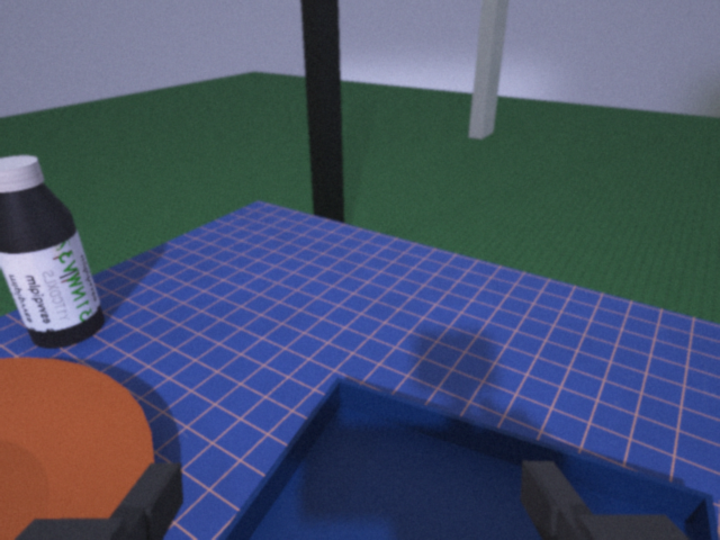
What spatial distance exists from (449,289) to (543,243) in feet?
5.344

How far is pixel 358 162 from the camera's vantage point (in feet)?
9.204

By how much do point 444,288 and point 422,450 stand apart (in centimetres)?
17.0

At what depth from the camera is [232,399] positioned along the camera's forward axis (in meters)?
0.300

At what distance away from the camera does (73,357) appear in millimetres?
336

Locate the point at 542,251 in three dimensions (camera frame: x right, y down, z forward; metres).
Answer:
(0.675, -0.069, 1.849)

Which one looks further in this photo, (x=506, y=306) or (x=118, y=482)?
(x=506, y=306)

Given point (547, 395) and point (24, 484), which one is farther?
point (547, 395)

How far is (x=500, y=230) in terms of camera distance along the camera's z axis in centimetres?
201.4

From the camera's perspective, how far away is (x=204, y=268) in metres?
0.441

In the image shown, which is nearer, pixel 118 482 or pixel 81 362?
pixel 118 482

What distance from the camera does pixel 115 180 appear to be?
257.9 cm

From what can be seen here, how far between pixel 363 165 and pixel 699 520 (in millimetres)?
2627

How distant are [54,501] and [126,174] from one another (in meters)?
2.725

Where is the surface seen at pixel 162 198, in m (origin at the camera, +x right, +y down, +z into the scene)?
(-0.927, -0.335, 2.351)

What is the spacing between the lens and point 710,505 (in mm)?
213

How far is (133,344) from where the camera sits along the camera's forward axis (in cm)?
34.7
